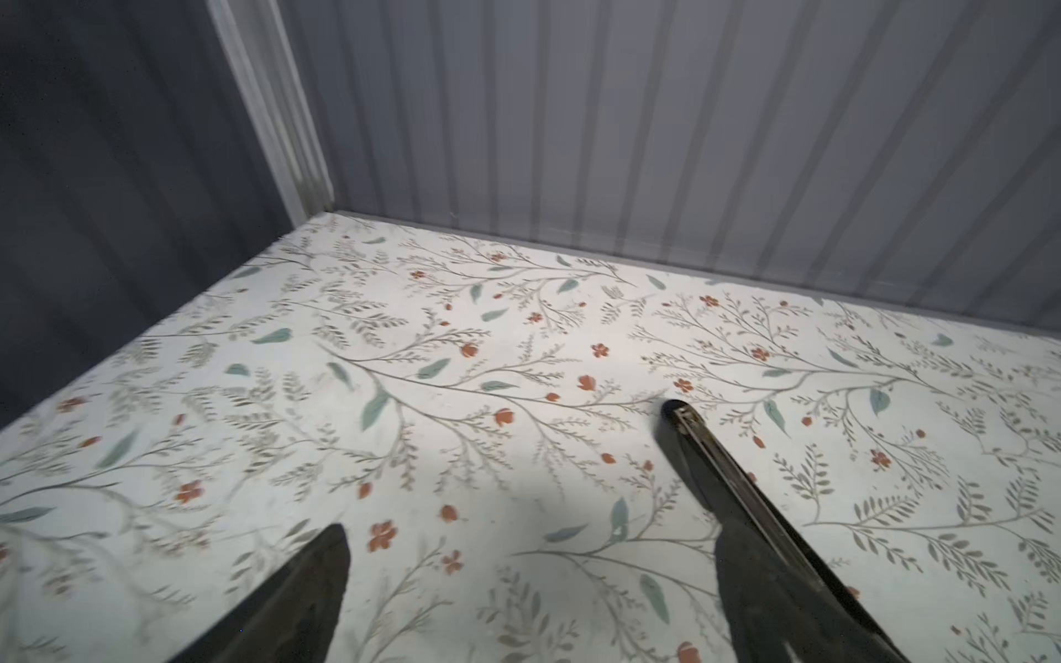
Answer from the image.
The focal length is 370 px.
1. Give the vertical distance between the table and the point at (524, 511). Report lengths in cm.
Its height is 0.0 cm.
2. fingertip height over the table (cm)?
The drop is 13.3 cm.
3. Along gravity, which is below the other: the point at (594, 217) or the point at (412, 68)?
It's the point at (594, 217).
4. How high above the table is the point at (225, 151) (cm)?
It's 8.2 cm up.
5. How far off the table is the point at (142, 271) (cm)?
Its height is 1.7 cm.
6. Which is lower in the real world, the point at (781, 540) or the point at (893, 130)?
The point at (781, 540) is lower.
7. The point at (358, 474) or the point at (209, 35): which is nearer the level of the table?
The point at (358, 474) is lower.
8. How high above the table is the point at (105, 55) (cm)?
It's 17.3 cm up.
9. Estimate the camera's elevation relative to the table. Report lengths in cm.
The camera is at 23.3 cm.
